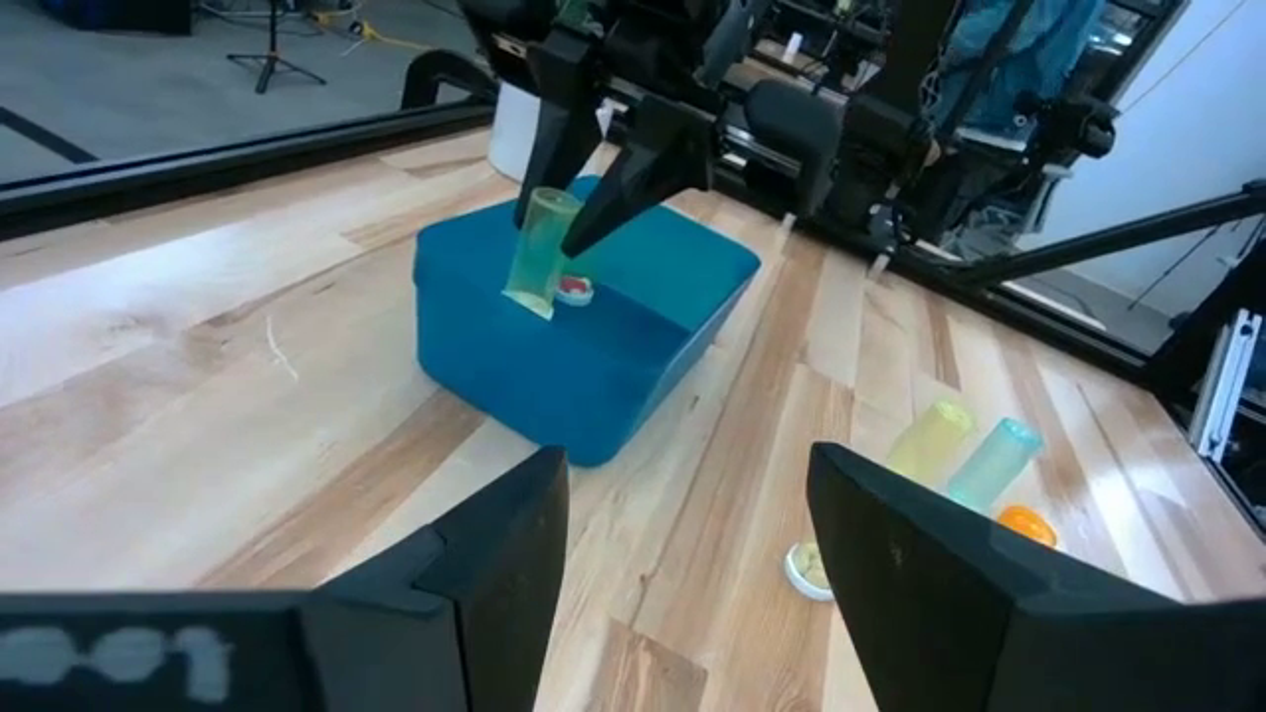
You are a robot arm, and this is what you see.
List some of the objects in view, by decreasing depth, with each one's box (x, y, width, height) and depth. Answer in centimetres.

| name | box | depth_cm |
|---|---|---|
| small white round container | [556, 275, 37, 32] | 40.5 |
| light blue translucent cup | [946, 417, 96, 97] | 32.9 |
| blue plastic bin | [413, 202, 347, 265] | 26.3 |

